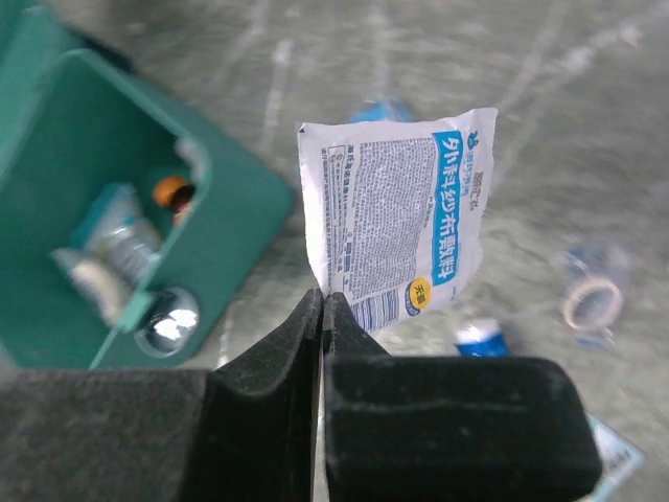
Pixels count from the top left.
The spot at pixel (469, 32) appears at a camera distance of 306 millimetres.
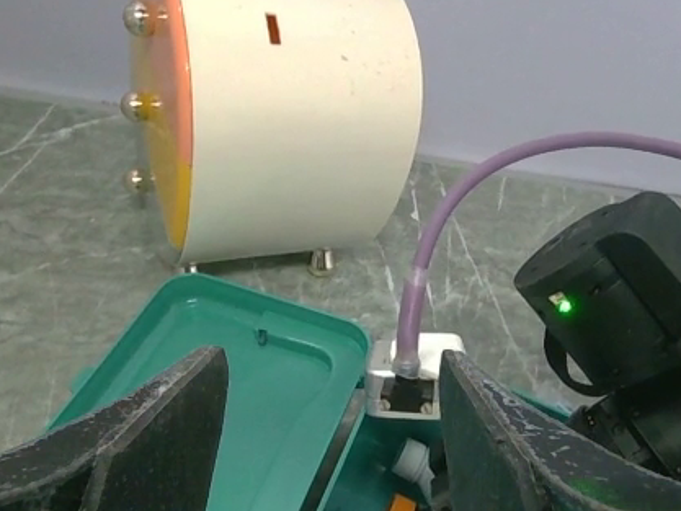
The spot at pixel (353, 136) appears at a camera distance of 444 millimetres.
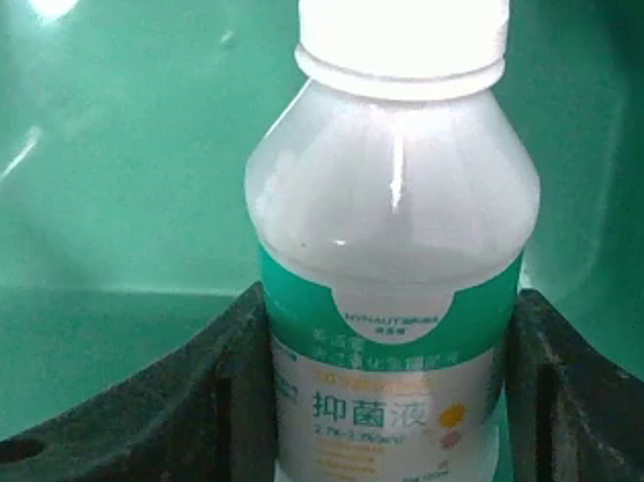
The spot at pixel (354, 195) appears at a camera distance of 107 millimetres.
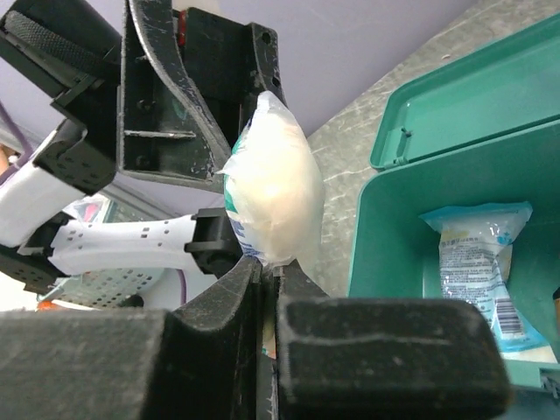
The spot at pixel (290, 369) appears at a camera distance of 30 millimetres.
